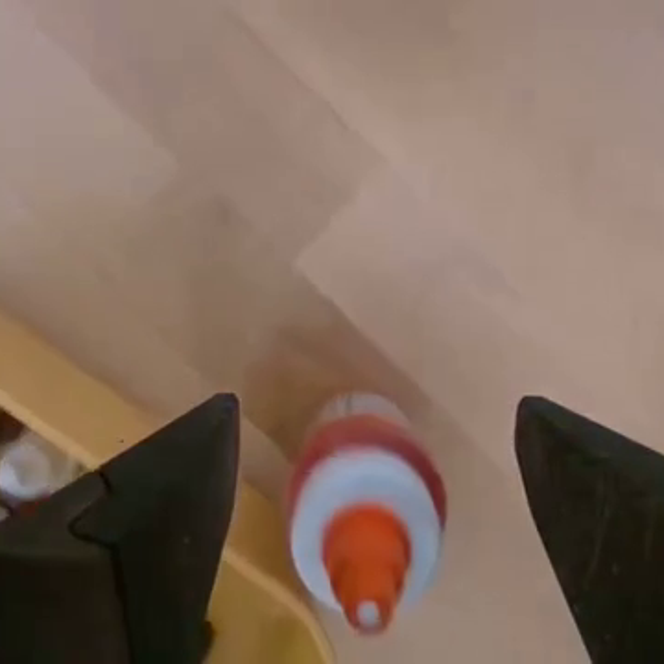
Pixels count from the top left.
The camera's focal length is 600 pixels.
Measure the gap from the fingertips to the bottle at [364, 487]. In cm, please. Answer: approx 1.2 centimetres
